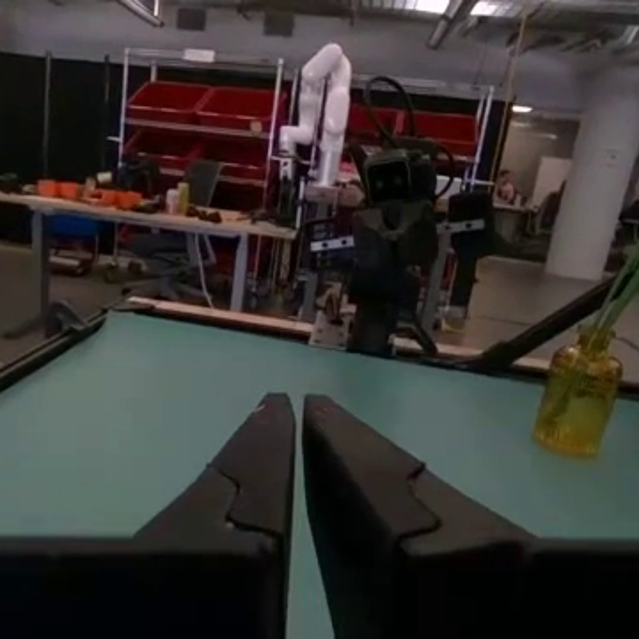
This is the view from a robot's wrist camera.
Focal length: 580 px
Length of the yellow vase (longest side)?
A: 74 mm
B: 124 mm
B: 124 mm

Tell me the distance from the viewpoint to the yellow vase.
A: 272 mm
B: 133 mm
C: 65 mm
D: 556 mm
D: 556 mm

